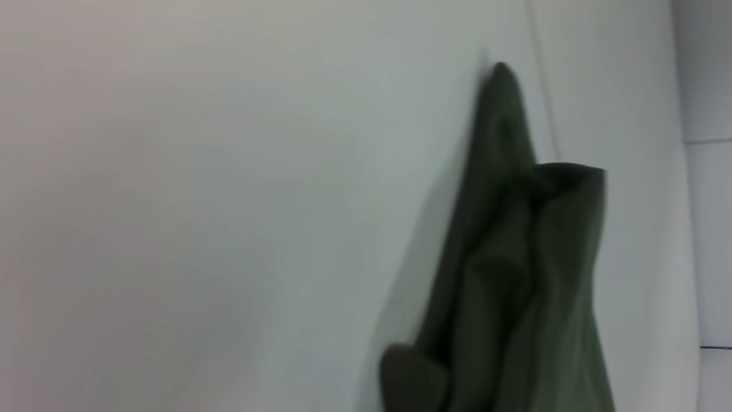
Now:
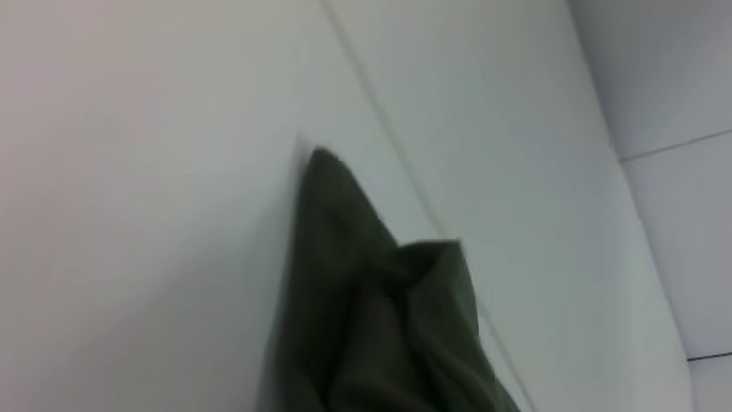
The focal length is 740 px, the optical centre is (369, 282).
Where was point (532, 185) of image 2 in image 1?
[619, 145]
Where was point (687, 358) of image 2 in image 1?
[700, 346]
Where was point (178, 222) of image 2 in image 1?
[411, 99]
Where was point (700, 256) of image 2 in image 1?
out of view
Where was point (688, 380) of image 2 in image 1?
[697, 364]
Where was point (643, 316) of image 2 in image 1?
[675, 294]
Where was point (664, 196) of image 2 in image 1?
[716, 187]
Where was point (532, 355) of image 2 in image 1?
[596, 295]
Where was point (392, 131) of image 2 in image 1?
[538, 64]
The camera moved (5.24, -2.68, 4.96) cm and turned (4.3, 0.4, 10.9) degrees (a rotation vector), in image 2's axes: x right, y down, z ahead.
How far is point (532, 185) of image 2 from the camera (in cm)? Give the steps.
Match in image 1: (619, 145)
Lens distortion: small
With the camera's turn undone = (619, 145) rotated by (-4.3, -0.4, -10.9) degrees = (585, 158)
Parallax in x = 585 - 532 = 53 px
Pixels from centre = 585 - 369 = 216 px
Depth = (focal length * move right - pixels from centre * move ahead) / parallax = (740 * 5.24 - 216 * 4.96) / 53 = (3877.6 - 1071.36) / 53 = 2806.24 / 53 = 52.9 cm
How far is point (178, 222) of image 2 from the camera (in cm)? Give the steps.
Match in image 1: (411, 99)
Lens distortion: small
With the camera's turn undone = (411, 99) rotated by (-4.3, -0.4, -10.9) degrees = (376, 153)
Parallax in x = 376 - 178 = 198 px
Pixels from centre = 376 - 369 = 7 px
Depth = (focal length * move right - pixels from centre * move ahead) / parallax = (740 * 5.24 - 7 * 4.96) / 198 = (3877.6 - 34.72) / 198 = 3842.88 / 198 = 19.4 cm
